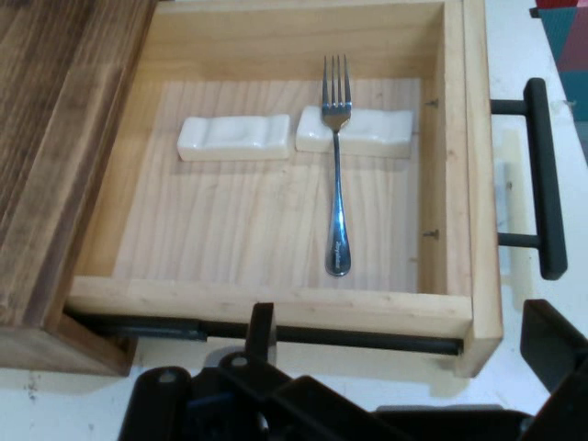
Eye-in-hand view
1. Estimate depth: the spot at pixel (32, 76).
around 46.3 centimetres
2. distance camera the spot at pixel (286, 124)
around 51.9 centimetres
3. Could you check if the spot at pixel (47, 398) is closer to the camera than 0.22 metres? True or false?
false
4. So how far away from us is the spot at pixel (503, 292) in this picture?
around 45.5 centimetres
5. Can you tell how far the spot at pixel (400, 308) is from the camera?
around 34.6 centimetres
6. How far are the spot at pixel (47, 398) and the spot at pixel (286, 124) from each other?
around 31.7 centimetres
